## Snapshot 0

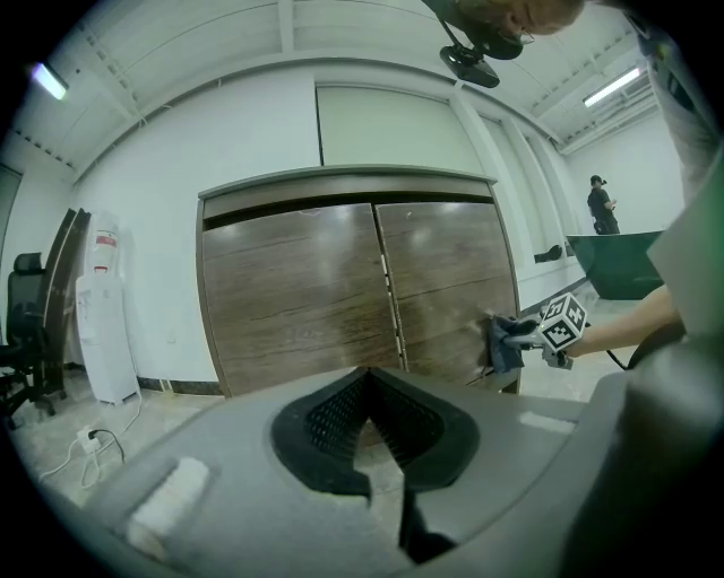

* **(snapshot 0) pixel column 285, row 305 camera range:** 29 cm
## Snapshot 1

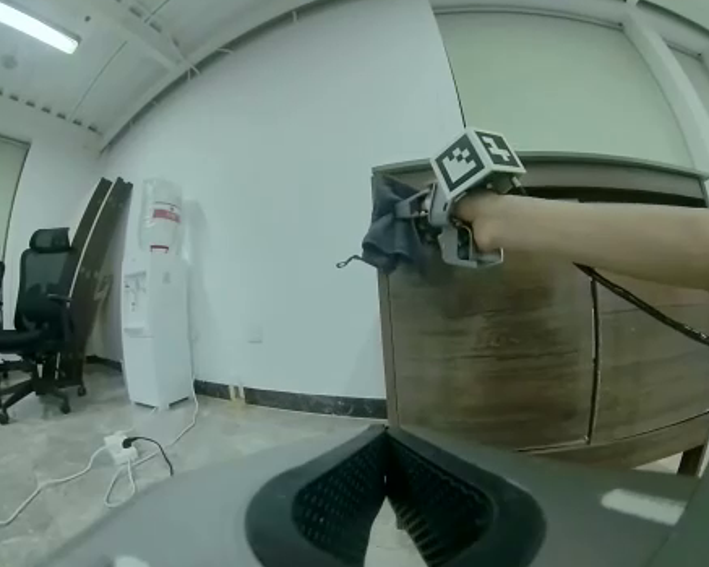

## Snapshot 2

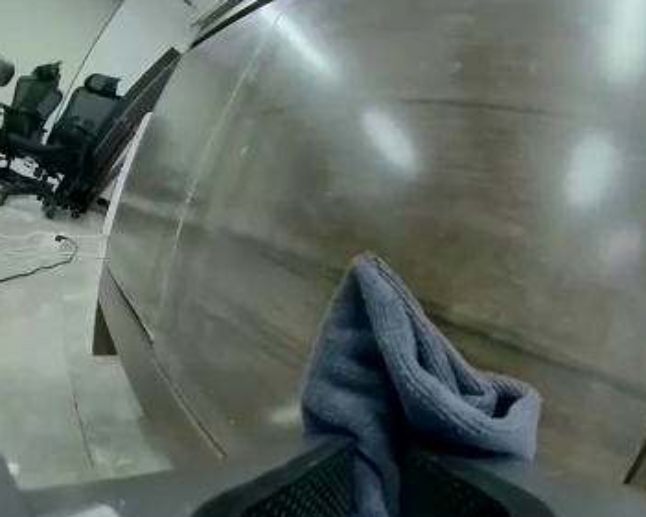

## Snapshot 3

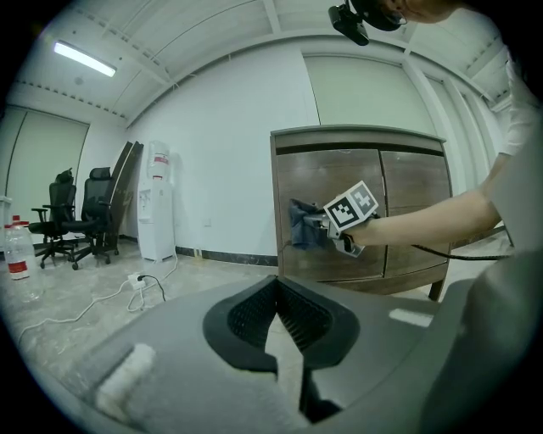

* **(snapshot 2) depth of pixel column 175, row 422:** 21 cm
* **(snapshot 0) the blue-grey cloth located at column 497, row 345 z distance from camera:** 34 cm
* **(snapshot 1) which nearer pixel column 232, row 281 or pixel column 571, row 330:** pixel column 571, row 330
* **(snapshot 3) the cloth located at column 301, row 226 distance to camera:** 37 cm
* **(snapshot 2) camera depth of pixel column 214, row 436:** 17 cm
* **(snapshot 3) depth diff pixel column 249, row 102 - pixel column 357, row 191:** 78 cm
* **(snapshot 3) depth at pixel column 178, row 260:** 105 cm
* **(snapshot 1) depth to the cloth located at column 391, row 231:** 39 cm
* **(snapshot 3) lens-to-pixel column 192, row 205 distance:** 116 cm
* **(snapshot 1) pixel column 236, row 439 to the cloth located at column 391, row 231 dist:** 94 cm
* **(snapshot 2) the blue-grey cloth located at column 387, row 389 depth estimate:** 9 cm
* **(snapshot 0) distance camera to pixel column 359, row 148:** 105 cm
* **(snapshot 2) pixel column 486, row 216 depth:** 10 cm
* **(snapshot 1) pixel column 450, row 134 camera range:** 94 cm
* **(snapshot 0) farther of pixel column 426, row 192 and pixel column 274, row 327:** pixel column 426, row 192
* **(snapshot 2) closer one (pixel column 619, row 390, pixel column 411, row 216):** pixel column 619, row 390
